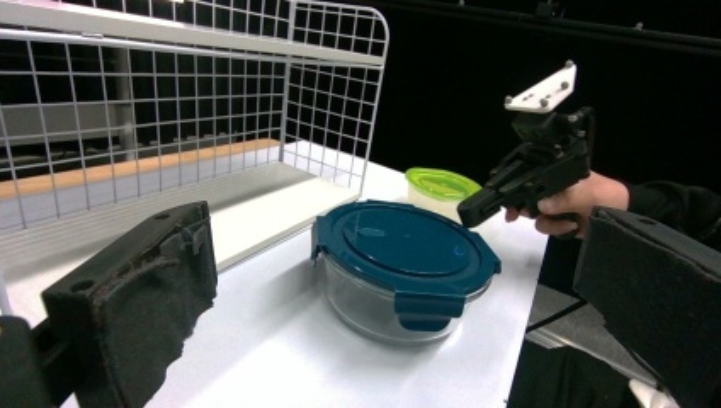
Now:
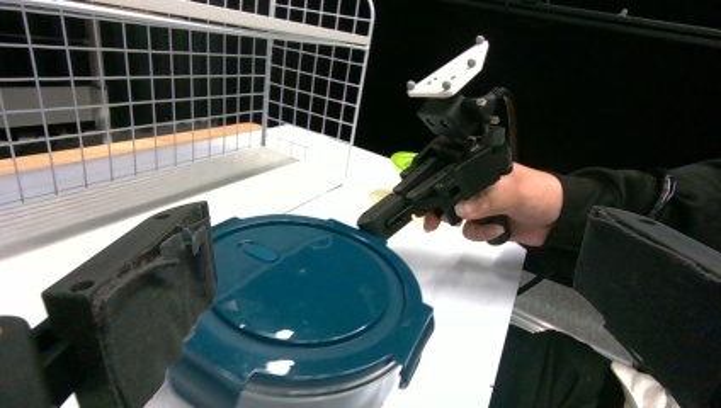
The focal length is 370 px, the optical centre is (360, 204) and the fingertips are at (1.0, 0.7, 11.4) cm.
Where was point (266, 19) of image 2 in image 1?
[284, 44]
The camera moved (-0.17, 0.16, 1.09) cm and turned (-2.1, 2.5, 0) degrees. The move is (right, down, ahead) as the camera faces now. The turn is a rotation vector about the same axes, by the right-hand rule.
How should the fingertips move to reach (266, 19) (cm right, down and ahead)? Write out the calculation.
Same point in image 1: (284, 44)
Lens distortion: small
Corrected for the turn = (284, 44) rotated by (2.1, -2.5, 0) degrees = (266, 26)
Disparity in y = 26 − 19 = 7 px, too small to triangulate
Estimated depth ≈ 29.6 cm
Right of the camera = (x − centre x) × depth ÷ focal length = (266 − 360) × 29.6 ÷ 370 = -7.5 cm
Down from the camera = (y − centre y) × depth ÷ focal length = (19 − 204) × 29.6 ÷ 370 = -14.8 cm
Offset = (right, down, depth) − fingertips = (-7.5, -14.8, 29.6) − (1.0, 0.7, 11.4) = (-8.5, -15.5, 18.2) cm
Between the fingers? no
